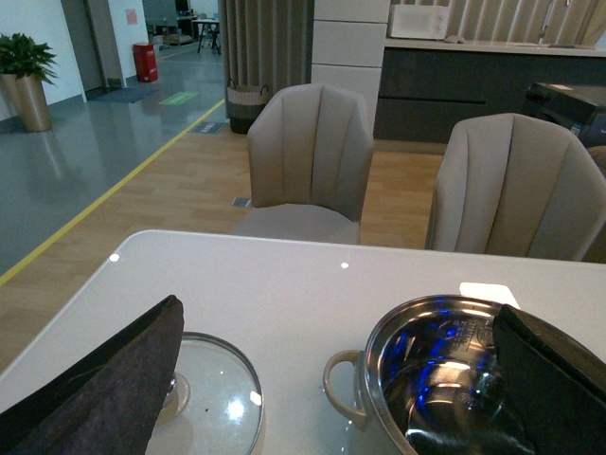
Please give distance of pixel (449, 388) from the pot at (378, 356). 12.5 centimetres
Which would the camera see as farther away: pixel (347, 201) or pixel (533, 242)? pixel (347, 201)
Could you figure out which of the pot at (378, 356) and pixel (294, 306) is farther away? pixel (294, 306)
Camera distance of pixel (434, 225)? 113.9 centimetres
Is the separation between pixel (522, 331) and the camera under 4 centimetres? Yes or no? no
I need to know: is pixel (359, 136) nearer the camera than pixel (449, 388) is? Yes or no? no
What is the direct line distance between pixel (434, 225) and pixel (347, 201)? 42.6 centimetres
